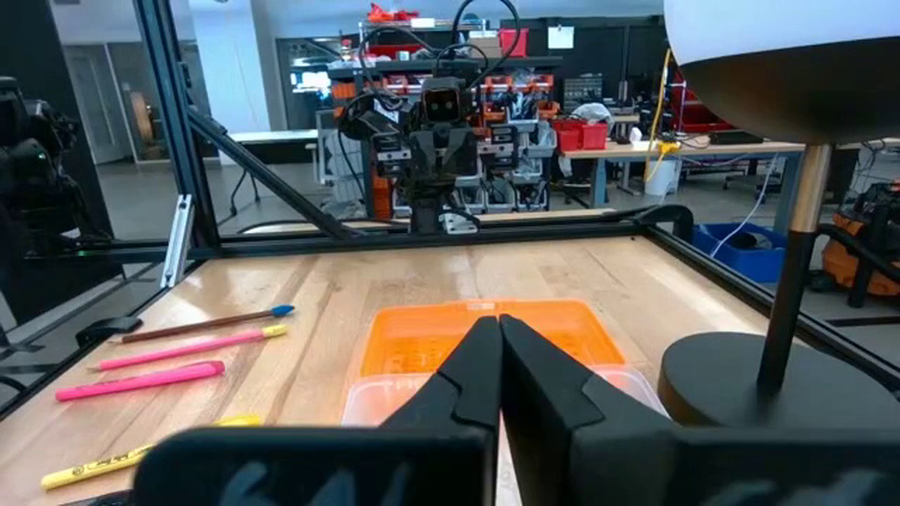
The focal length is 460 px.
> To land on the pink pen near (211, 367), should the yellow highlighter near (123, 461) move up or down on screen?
Up
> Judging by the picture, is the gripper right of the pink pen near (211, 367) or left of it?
Right
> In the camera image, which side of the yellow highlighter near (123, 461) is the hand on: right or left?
Right
